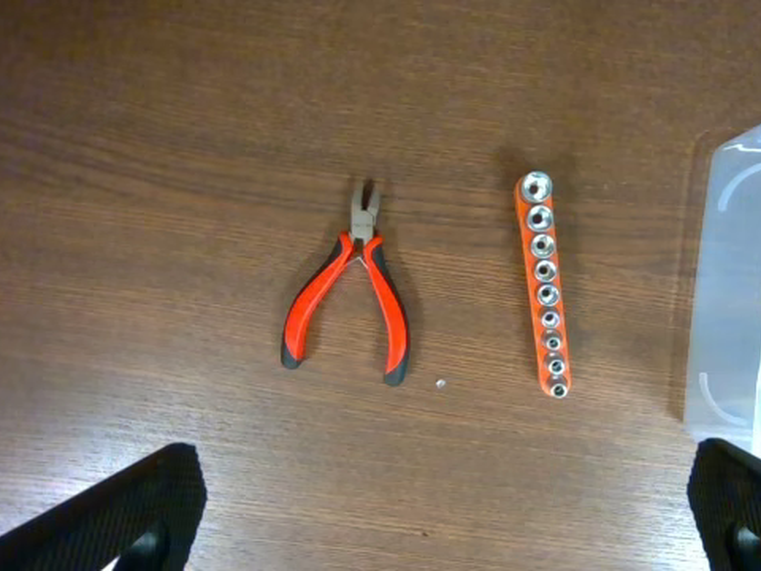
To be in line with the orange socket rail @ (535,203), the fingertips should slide 1.7 inches to the right.
